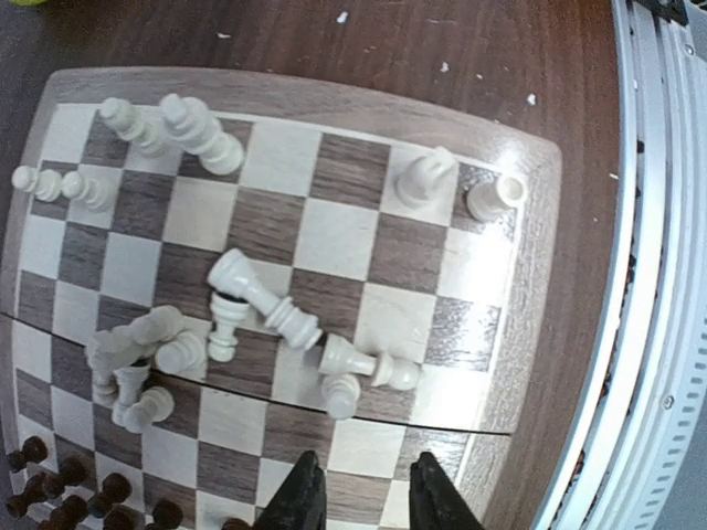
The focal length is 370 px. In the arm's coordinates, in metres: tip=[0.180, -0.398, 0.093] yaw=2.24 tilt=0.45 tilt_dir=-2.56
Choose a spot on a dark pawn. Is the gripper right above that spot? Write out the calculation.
Dark pawn: at (116, 491)
Spot straight below the gripper: (361, 402)
Error right in the image ≈ -0.126 m
Error up in the image ≈ -0.057 m
Image right, in the arm's axes = (cos(yaw), sin(yaw)) = (cos(2.24), sin(2.24)) = (-0.620, 0.784)
Image up, in the arm's axes = (-sin(yaw), cos(yaw)) = (-0.784, -0.620)
Move = error right × image right + error up × image up = -0.126 × (-0.620, 0.784) + (-0.057) × (-0.784, -0.620) = (0.123, -0.063) m
New position = tip + move = (0.180, -0.398) + (0.123, -0.063) = (0.303, -0.461) m
Length of the move = √(0.123² + (-0.063)²) = 0.138 m
Lined up (within 0.02 m)? 0.138 ≥ 0.02, so no
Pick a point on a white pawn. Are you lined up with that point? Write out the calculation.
White pawn: at (122, 116)
Spot straight below the gripper: (361, 402)
Error right in the image ≈ -0.091 m
Error up in the image ≈ 0.113 m
Image right, in the arm's axes = (cos(yaw), sin(yaw)) = (cos(2.24), sin(2.24)) = (-0.620, 0.784)
Image up, in the arm's axes = (-sin(yaw), cos(yaw)) = (-0.784, -0.620)
Move = error right × image right + error up × image up = -0.091 × (-0.620, 0.784) + 0.113 × (-0.784, -0.620) = (-0.032, -0.141) m
New position = tip + move = (0.180, -0.398) + (-0.032, -0.141) = (0.148, -0.539) m
Length of the move = √((-0.032)² + (-0.141)²) = 0.145 m
Lined up (within 0.02 m)? 0.145 ≥ 0.02, so no
